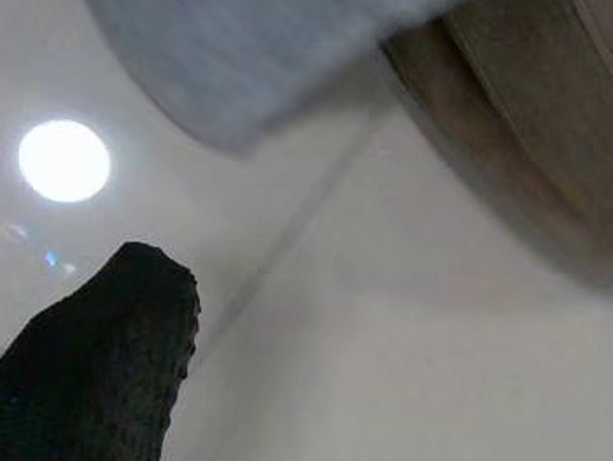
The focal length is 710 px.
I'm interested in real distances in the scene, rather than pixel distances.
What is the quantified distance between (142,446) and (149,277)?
0.022 meters

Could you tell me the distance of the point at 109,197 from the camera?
666mm

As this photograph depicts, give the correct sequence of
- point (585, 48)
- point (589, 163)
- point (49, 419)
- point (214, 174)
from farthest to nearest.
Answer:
point (214, 174) > point (589, 163) > point (585, 48) > point (49, 419)

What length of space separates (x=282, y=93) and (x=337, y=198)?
0.210 meters

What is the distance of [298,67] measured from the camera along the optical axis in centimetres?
45.5

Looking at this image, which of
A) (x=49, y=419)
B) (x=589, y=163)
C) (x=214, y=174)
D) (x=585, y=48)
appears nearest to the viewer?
(x=49, y=419)

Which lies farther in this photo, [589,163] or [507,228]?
[507,228]

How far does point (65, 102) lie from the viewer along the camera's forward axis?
0.658 metres

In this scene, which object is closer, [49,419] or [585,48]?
[49,419]

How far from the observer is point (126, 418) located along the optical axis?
76 millimetres

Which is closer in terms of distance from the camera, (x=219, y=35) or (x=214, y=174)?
(x=219, y=35)

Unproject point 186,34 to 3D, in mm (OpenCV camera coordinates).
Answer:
(-83, -138, 511)

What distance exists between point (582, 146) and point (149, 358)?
0.464 metres

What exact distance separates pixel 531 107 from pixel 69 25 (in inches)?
16.27

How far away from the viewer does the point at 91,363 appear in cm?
7.4

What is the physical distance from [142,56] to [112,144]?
0.325 feet

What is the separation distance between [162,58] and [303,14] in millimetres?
186

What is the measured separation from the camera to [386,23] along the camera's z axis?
0.394 meters

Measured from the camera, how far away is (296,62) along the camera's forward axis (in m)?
0.449

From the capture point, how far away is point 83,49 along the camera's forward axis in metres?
0.655

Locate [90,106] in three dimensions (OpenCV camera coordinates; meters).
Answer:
(-0.191, -0.111, 0.656)

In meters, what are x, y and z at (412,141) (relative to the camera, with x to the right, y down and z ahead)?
(0.108, -0.090, 0.712)

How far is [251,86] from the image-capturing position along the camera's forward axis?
0.501 metres
